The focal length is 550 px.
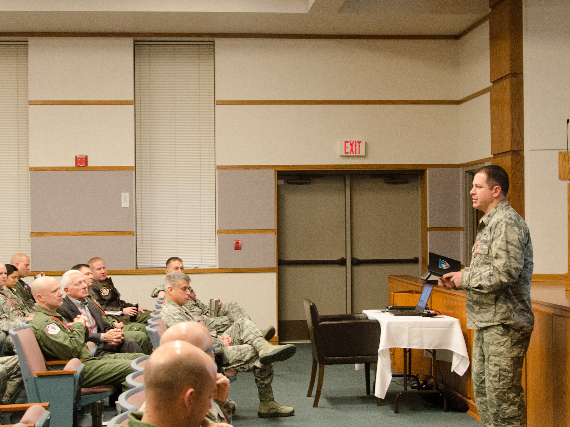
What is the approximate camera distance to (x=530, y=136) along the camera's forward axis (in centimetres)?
576

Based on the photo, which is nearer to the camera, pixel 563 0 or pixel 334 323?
pixel 334 323

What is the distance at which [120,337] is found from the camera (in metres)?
4.43

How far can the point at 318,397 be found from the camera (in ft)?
14.8

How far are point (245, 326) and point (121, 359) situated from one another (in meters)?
1.22

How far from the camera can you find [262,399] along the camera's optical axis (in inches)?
171

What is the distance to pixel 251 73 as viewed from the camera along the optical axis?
7.07m

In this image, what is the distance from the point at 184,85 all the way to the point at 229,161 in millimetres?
1193

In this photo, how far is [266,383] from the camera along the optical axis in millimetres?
4341

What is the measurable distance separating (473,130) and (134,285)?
15.3ft

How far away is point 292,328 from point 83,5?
466 centimetres

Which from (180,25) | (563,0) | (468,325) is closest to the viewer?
(468,325)

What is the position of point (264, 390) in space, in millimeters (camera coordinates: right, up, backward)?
(-165, -1395, -4346)

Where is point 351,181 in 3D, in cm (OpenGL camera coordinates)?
(88, 43, -732)

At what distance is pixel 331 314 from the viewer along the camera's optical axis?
23.2ft

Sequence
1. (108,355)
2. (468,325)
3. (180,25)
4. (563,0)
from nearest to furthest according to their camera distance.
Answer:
1. (468,325)
2. (108,355)
3. (563,0)
4. (180,25)

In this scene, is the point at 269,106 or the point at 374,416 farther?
the point at 269,106

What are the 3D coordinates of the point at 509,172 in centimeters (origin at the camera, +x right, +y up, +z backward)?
(239, 44, -582)

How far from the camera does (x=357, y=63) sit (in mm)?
7186

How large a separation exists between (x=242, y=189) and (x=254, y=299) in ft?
4.65

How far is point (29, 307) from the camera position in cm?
587

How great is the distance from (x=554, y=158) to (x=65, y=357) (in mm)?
4990
